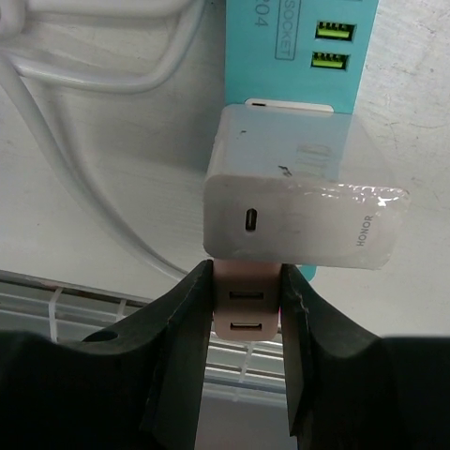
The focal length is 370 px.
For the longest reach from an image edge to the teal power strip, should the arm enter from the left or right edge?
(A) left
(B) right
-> (A)
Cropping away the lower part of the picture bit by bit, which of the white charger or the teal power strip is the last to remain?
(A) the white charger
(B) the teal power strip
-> (B)
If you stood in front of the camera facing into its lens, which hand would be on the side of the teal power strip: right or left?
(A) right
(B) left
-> (B)
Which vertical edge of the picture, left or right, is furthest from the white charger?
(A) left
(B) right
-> (A)
